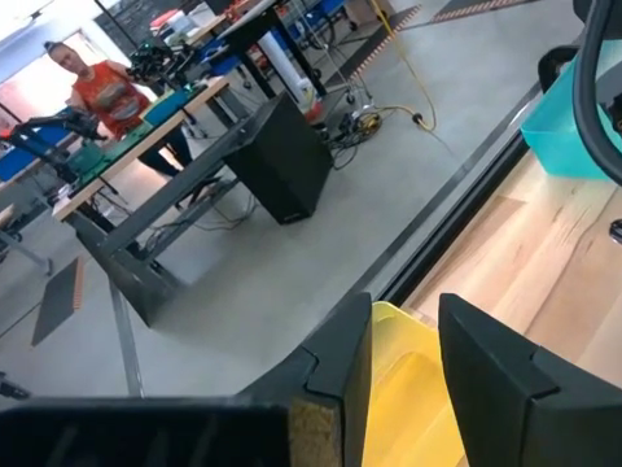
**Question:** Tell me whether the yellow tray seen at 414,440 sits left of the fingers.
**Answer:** no

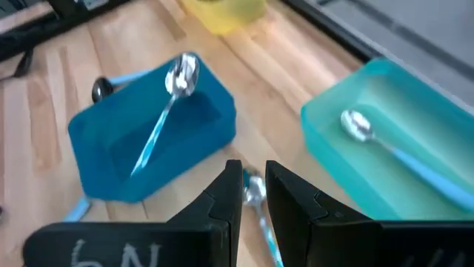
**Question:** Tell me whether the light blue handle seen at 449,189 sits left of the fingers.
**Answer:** no

